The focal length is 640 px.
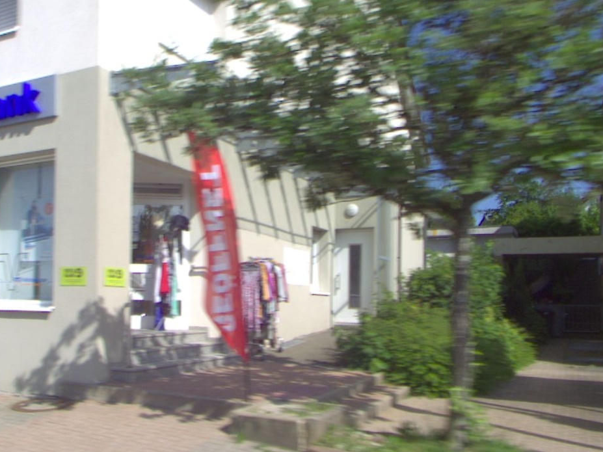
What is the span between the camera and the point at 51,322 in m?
7.54

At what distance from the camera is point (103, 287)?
24.2ft

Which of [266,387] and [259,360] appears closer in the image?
[266,387]

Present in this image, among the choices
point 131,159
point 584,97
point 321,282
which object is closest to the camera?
point 584,97

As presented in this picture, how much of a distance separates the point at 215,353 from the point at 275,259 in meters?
2.85

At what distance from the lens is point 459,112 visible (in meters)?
4.75

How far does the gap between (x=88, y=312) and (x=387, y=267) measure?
8863 mm

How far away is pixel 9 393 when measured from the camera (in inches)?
301

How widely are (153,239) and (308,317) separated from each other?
3.87 m

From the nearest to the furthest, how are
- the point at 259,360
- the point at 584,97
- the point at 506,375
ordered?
the point at 584,97 → the point at 259,360 → the point at 506,375

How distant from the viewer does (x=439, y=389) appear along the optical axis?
30.9 feet

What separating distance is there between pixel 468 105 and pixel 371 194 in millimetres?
1106

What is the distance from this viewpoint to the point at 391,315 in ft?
35.1

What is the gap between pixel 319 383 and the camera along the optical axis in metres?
8.14

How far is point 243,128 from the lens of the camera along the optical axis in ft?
16.7

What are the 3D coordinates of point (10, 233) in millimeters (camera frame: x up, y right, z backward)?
(-79, -4215, -8744)

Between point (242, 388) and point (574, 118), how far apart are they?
4.32 meters

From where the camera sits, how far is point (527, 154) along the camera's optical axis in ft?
18.1

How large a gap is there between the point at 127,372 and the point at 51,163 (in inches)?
122

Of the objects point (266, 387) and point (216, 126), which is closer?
point (216, 126)

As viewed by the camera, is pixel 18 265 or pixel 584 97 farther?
pixel 18 265

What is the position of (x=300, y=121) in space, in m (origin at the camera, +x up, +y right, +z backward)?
(0.75, -0.03, -4.92)

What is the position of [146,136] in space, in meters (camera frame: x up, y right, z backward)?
(0.75, -1.34, -5.44)
